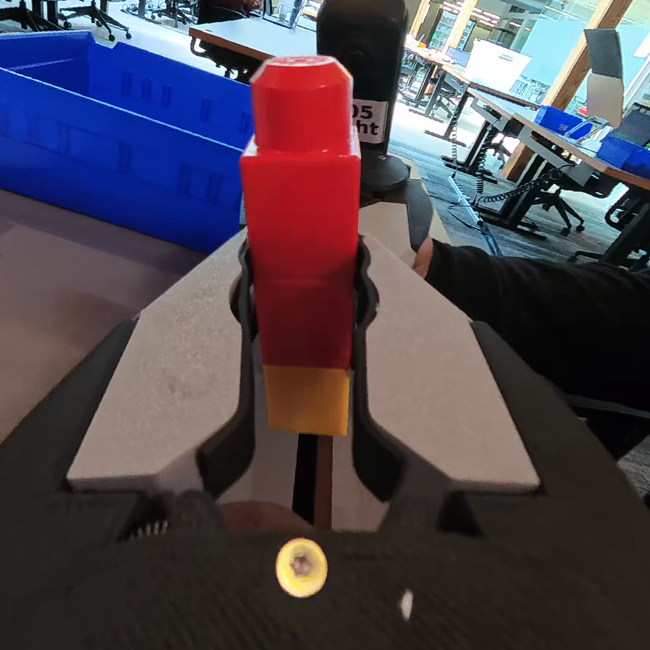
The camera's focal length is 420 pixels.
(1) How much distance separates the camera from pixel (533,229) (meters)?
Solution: 3.209 m
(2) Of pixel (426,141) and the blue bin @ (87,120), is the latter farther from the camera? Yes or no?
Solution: no
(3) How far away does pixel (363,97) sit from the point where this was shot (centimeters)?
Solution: 21.9 cm
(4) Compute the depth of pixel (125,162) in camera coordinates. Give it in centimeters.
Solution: 29.8 cm
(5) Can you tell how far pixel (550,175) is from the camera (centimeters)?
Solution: 225.4 cm
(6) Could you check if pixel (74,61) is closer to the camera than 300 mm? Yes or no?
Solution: no
